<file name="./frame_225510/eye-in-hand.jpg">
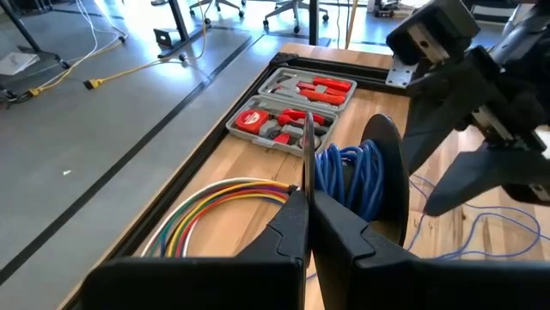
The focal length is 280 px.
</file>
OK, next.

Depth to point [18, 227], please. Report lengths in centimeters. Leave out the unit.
151.3
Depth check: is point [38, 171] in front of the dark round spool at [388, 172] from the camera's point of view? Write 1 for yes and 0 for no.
0
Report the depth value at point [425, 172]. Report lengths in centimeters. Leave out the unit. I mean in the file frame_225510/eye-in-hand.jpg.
48.3
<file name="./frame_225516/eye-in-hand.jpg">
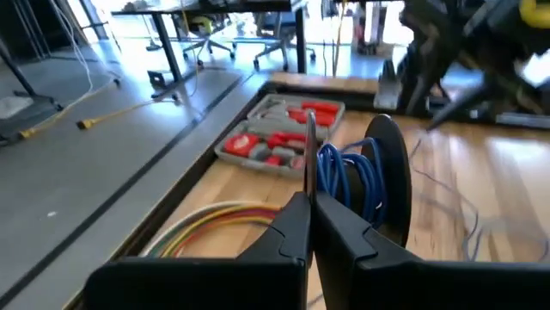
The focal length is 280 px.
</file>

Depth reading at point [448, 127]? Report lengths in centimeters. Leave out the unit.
59.2
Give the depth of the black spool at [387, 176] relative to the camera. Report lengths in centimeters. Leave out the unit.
12.8
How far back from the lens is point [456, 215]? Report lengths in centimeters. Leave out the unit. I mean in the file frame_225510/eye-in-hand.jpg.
42.3
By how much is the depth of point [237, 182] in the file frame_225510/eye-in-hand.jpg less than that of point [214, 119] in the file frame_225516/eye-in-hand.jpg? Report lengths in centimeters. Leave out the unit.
194.0
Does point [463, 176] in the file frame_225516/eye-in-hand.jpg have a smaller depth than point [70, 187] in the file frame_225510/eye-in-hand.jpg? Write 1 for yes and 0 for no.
1
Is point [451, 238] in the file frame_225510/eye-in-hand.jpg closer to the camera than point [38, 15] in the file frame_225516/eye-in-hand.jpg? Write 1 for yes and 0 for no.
1
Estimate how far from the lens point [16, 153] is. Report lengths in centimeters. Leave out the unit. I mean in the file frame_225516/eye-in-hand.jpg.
227.1
